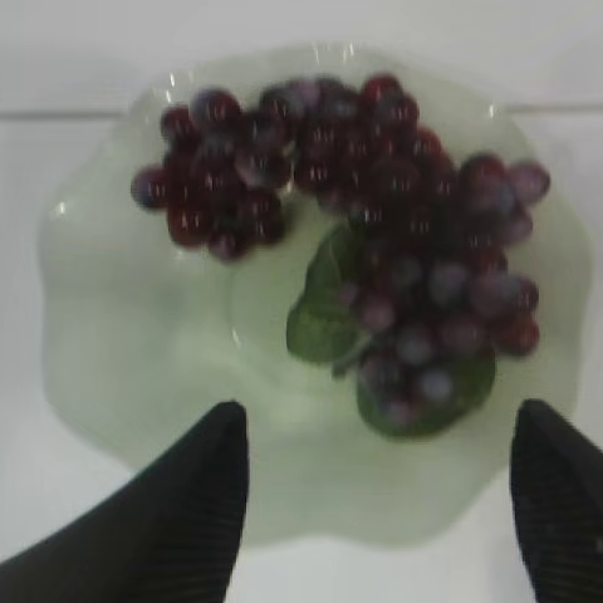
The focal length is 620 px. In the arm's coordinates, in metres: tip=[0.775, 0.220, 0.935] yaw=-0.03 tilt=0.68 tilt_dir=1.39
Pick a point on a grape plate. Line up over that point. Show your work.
Grape plate: at (119, 378)
Spot straight below the gripper: (333, 459)
Error right in the picture ≈ -0.096 m
Error up in the picture ≈ 0.033 m
Picture right, in the arm's axes = (cos(yaw), sin(yaw)) = (cos(-0.03), sin(-0.03)) = (1.000, -0.030)
Picture up, in the arm's axes = (-sin(yaw), cos(yaw)) = (0.030, 1.000)
Move = error right * picture right + error up * picture up = -0.096 * (1.000, -0.030) + 0.033 * (0.030, 1.000) = (-0.095, 0.036) m
Target = tip + move = (0.775, 0.220) + (-0.095, 0.036) = (0.680, 0.256) m
Length of the move = sqrt((-0.095)^2 + 0.036^2) = 0.102 m
Already lined up (within 0.02 m)? 0.102 >= 0.02, so no
